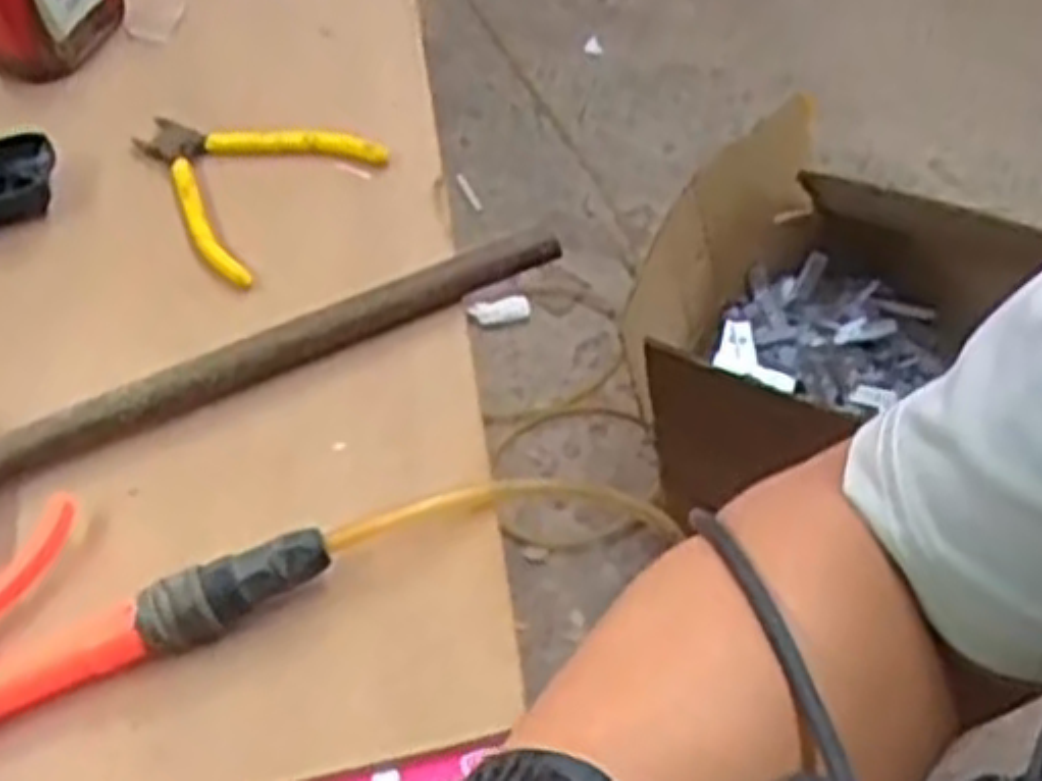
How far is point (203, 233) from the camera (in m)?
0.711
